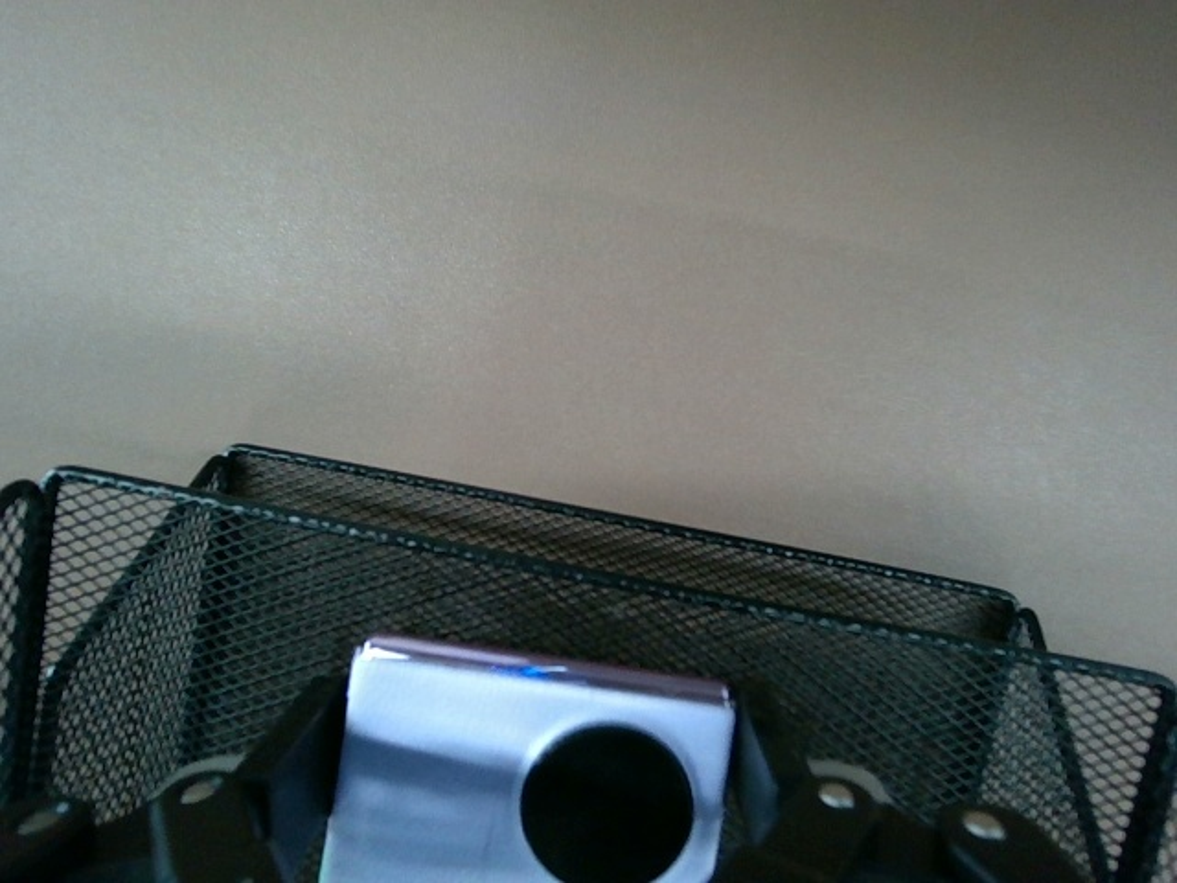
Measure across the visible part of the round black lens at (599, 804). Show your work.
True size ≈ 3.2 cm
Opposite edges: (521, 804), (692, 804)
Apparent size = 692 - 521 = 171 px
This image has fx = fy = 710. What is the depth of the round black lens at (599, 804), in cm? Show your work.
Depth = focal length * true size / apparent size = 710 * 3.2 / 171 = 13.3 cm
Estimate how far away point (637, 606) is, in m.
0.21
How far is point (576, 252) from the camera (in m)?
0.21
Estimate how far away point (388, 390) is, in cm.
21.2
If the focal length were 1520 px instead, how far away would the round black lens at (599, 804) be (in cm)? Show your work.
Depth = focal length * true size / apparent size = 1520 * 3.2 / 171 = 28.4 cm
